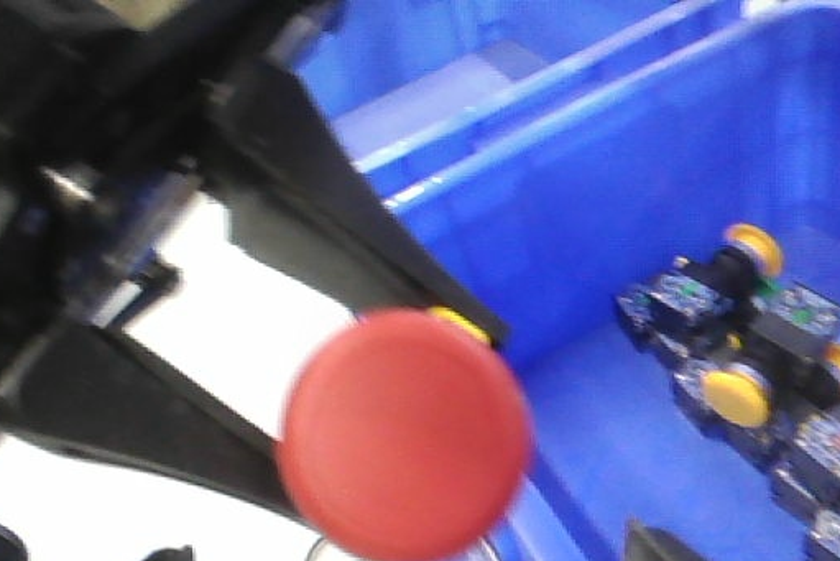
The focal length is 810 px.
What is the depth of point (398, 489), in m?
0.120
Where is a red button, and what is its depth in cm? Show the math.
Pixel: (403, 453)
Endpoints: (305, 370), (505, 509)
Size in pixels = √((505 - 305)² + (509 - 370)²) = 244 px
Real size ≈ 3.6 cm
Distance = focal length · real size / size in pixels = 810 · 3.6 / 244 = 12.0 cm
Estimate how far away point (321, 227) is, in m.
0.167
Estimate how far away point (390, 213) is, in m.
0.166
